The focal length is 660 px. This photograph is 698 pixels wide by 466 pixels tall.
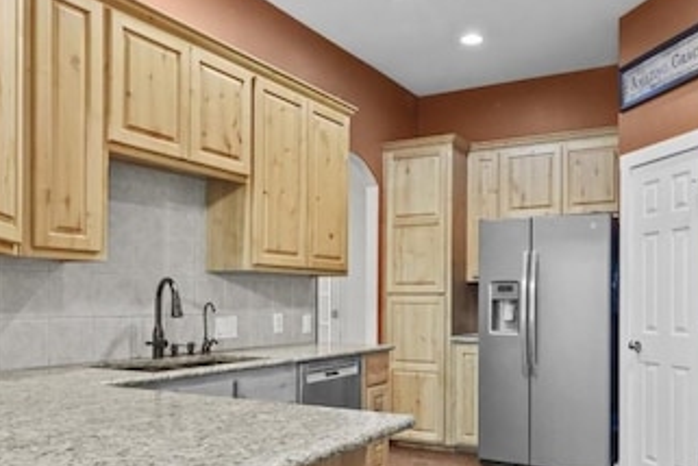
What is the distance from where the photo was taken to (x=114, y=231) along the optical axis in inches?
124

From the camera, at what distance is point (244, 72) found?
11.4ft

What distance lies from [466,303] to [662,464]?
205 cm

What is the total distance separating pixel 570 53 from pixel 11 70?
3770 millimetres

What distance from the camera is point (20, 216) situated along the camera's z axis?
2.36 m

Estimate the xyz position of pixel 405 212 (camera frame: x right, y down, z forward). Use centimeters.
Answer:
(46, -15, 523)

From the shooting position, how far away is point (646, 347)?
12.3 ft

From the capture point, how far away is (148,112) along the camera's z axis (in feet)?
9.72

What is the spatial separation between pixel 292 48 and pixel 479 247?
1.85m

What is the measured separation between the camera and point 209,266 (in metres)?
3.60

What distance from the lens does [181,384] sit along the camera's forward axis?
258 centimetres

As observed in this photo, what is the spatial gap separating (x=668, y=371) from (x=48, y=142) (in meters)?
3.28

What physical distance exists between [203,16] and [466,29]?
1.74 meters

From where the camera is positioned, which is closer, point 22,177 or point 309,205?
point 22,177

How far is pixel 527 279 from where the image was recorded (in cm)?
436

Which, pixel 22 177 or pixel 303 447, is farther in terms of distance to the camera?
pixel 22 177

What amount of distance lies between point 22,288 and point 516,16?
3.20 m

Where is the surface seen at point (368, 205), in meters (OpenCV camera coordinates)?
(0.18, -0.21, 5.36)

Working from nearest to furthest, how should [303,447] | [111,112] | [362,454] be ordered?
1. [303,447]
2. [362,454]
3. [111,112]

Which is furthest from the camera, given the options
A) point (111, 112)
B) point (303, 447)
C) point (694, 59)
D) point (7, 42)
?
point (694, 59)

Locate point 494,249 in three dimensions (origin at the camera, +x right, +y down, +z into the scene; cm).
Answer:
(103, 12, 456)

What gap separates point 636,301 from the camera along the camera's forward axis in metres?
3.87
